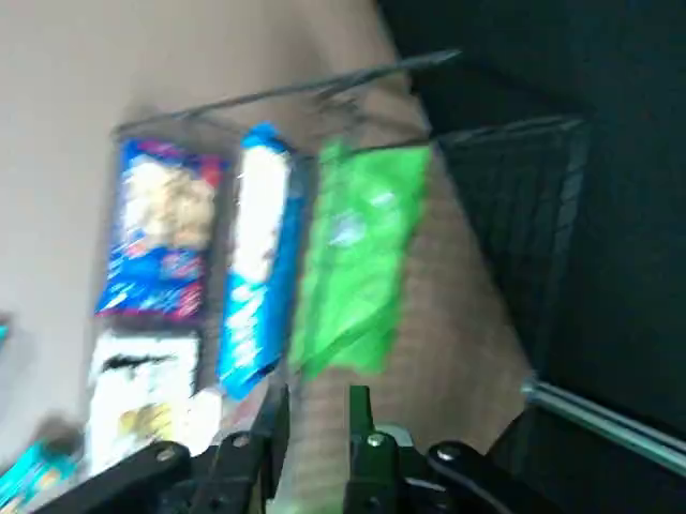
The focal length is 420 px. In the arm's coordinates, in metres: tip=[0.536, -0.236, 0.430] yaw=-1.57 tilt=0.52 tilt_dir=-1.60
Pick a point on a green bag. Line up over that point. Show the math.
Green bag: at (368, 209)
Going straight down, the gripper lands at: (178, 270)
Gap right in the image ≈ 0.042 m
Gap up in the image ≈ 0.072 m
Image right, in the arm's axes = (cos(yaw), sin(yaw)) = (cos(-1.57), sin(-1.57)) = (0.001, -1.000)
Image up, in the arm's axes = (-sin(yaw), cos(yaw)) = (1.000, 0.001)
Move = gap right * image right + gap up * image up = 0.042 * (0.001, -1.000) + 0.072 * (1.000, 0.001) = (0.072, -0.042) m
Goal = tip + move = (0.536, -0.236) + (0.072, -0.042) = (0.608, -0.278) m
Distance to move = sqrt(0.072^2 + (-0.042)^2) = 0.083 m
Lined up to begin with (within 0.02 m)? 0.083 >= 0.02, so no
